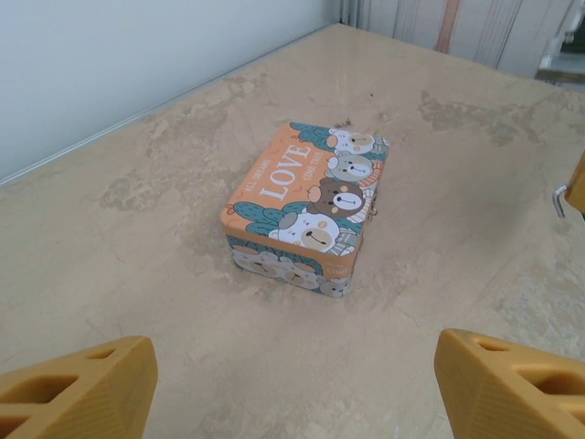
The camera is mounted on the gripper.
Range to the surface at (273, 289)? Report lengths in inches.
It's about 14.3 in away.
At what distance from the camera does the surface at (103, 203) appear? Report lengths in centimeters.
About 46.1 cm from the camera.
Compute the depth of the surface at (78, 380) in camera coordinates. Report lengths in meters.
Depth: 0.069 m.
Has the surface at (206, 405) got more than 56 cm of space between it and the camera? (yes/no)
No
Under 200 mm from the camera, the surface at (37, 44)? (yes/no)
No
